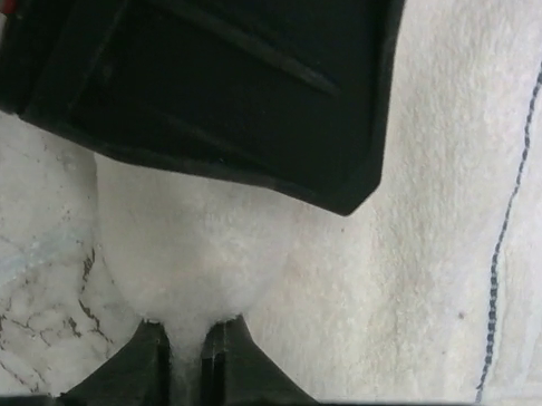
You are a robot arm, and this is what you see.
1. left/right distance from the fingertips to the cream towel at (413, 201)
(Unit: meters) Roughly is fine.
0.07 m to the right.
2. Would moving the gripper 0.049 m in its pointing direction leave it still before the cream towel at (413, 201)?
No.
